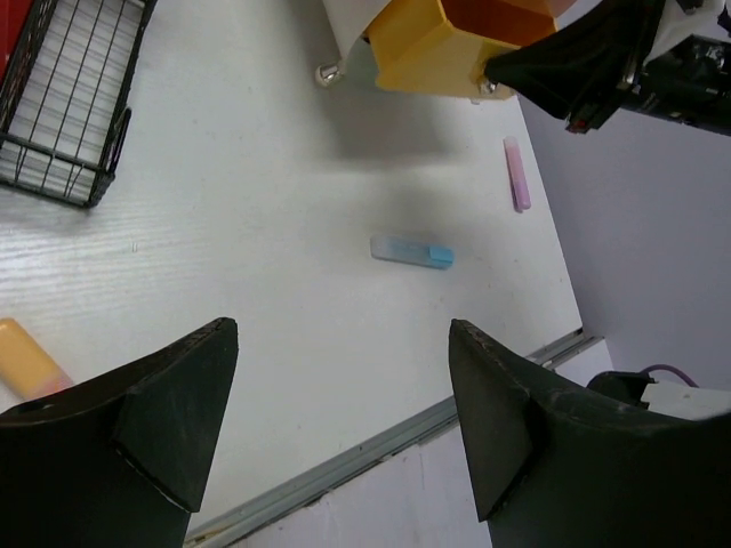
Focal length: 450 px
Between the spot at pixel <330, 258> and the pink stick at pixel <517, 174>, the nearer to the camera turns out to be the spot at pixel <330, 258>.
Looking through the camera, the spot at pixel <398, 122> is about 53.7 centimeters away.
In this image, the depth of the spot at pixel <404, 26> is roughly 34.6 centimeters.
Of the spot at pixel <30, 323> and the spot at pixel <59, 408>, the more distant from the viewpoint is the spot at pixel <30, 323>.
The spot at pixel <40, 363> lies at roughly 26.1 centimeters from the camera.
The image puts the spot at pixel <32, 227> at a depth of 28.6 centimeters.
